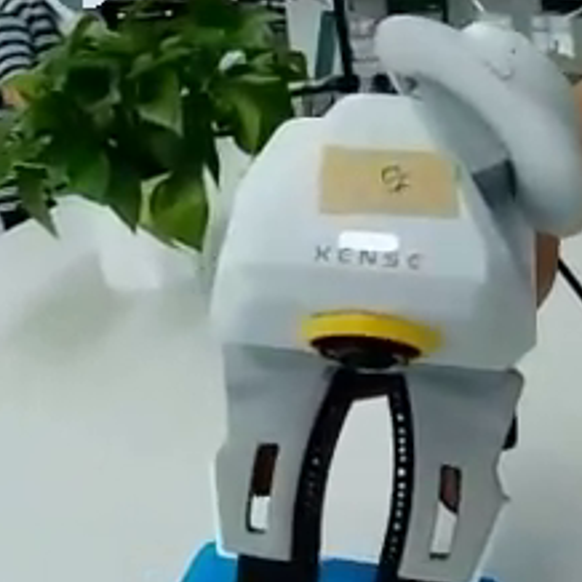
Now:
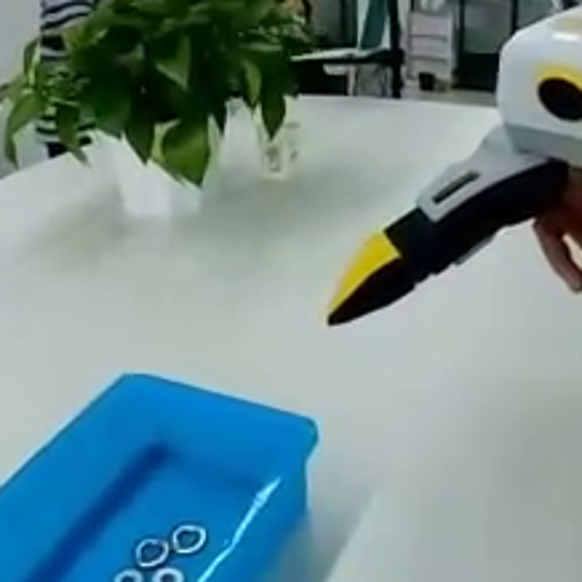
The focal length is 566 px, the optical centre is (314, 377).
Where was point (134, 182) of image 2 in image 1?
[116, 251]
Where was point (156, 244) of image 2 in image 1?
[151, 322]
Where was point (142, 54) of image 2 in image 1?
[119, 99]
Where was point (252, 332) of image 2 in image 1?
hidden
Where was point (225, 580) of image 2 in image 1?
out of view
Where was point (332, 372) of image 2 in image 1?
hidden
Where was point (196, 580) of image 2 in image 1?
out of view
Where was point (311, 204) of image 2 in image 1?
hidden
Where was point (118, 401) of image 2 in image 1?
[200, 574]
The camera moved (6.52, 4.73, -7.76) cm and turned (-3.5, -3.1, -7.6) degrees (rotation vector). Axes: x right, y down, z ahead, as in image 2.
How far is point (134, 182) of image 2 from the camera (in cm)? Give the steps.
In image 1: (116, 251)
Lens distortion: too large to triangulate
Depth ≈ 67.1 cm
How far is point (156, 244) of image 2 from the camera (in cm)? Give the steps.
In image 1: (151, 322)
Lens distortion: too large to triangulate
Depth ≈ 62.2 cm
